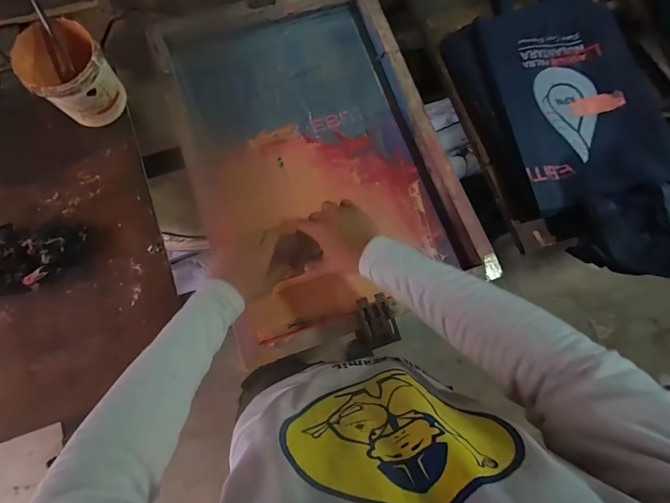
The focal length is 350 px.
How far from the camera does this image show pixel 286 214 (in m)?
0.648

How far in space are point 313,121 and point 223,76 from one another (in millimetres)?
198

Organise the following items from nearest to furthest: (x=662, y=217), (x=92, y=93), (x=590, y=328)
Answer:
(x=92, y=93) → (x=662, y=217) → (x=590, y=328)

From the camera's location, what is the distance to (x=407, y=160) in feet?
2.200

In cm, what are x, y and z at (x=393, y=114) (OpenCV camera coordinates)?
(11.3, -27.3, 69.3)

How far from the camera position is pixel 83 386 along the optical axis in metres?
0.521

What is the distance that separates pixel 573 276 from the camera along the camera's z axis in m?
1.730

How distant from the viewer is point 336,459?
11.48 inches

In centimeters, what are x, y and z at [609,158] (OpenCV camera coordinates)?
(51.4, -17.8, 68.9)

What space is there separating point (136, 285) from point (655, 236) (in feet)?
2.900

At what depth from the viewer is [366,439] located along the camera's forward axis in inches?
12.30

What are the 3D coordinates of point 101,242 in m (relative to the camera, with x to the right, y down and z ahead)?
(-0.402, -0.016, 0.571)

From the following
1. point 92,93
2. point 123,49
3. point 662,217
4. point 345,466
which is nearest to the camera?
point 345,466

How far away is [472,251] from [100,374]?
654 millimetres

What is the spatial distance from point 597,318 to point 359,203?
5.326 ft

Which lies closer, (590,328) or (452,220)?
(452,220)

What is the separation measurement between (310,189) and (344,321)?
0.817 feet

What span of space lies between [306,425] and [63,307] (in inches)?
17.85

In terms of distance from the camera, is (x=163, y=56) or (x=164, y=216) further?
(x=164, y=216)

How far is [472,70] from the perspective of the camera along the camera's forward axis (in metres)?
0.692

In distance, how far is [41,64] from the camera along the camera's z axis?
55.2 cm

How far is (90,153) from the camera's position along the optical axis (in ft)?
1.976

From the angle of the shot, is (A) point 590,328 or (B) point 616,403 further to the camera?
(A) point 590,328
